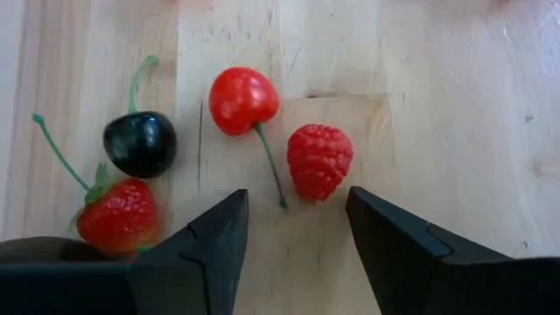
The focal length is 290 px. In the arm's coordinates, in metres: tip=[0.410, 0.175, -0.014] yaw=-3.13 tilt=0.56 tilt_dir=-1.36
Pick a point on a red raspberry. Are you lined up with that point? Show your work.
Red raspberry: at (319, 161)
Where the gripper would land: (306, 205)
Error right in the image ≈ 0.005 m
Error up in the image ≈ 0.014 m
Image right, in the arm's axes = (cos(yaw), sin(yaw)) = (cos(-3.13), sin(-3.13)) = (-1.000, -0.012)
Image up, in the arm's axes = (-sin(yaw), cos(yaw)) = (0.012, -1.000)
Move = error right · image right + error up · image up = 0.005 · (-1.000, -0.012) + 0.014 · (0.012, -1.000) = (-0.005, -0.014) m
New position = tip + move = (0.410, 0.175) + (-0.005, -0.014) = (0.405, 0.161) m
Length of the move = √((-0.005)² + (-0.014)²) = 0.015 m
Lined up (within 0.02 m)? 0.015 < 0.02, so yes
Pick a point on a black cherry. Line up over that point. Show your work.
Black cherry: at (140, 143)
Where the gripper would land: (306, 205)
Error right in the image ≈ -0.057 m
Error up in the image ≈ 0.022 m
Image right, in the arm's axes = (cos(yaw), sin(yaw)) = (cos(-3.13), sin(-3.13)) = (-1.000, -0.012)
Image up, in the arm's axes = (-sin(yaw), cos(yaw)) = (0.012, -1.000)
Move = error right · image right + error up · image up = -0.057 · (-1.000, -0.012) + 0.022 · (0.012, -1.000) = (0.057, -0.021) m
New position = tip + move = (0.410, 0.175) + (0.057, -0.021) = (0.467, 0.154) m
Length of the move = √(0.057² + (-0.021)²) = 0.061 m
Lined up already (within 0.02 m)? 0.061 ≥ 0.02, so no
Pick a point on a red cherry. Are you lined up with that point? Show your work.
Red cherry: at (243, 99)
Where the gripper would land: (306, 205)
Error right in the image ≈ -0.022 m
Error up in the image ≈ 0.037 m
Image right, in the arm's axes = (cos(yaw), sin(yaw)) = (cos(-3.13), sin(-3.13)) = (-1.000, -0.012)
Image up, in the arm's axes = (-sin(yaw), cos(yaw)) = (0.012, -1.000)
Move = error right · image right + error up · image up = -0.022 · (-1.000, -0.012) + 0.037 · (0.012, -1.000) = (0.022, -0.037) m
New position = tip + move = (0.410, 0.175) + (0.022, -0.037) = (0.432, 0.138) m
Length of the move = √(0.022² + (-0.037)²) = 0.043 m
Lined up (within 0.02 m)? 0.043 ≥ 0.02, so no
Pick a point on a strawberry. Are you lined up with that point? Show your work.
Strawberry: at (118, 214)
Where the gripper would land: (306, 205)
Error right in the image ≈ -0.064 m
Error up in the image ≈ -0.003 m
Image right, in the arm's axes = (cos(yaw), sin(yaw)) = (cos(-3.13), sin(-3.13)) = (-1.000, -0.012)
Image up, in the arm's axes = (-sin(yaw), cos(yaw)) = (0.012, -1.000)
Move = error right · image right + error up · image up = -0.064 · (-1.000, -0.012) + (-0.003) · (0.012, -1.000) = (0.064, 0.004) m
New position = tip + move = (0.410, 0.175) + (0.064, 0.004) = (0.474, 0.179) m
Length of the move = √(0.064² + 0.004²) = 0.064 m
Lined up (within 0.02 m)? 0.064 ≥ 0.02, so no
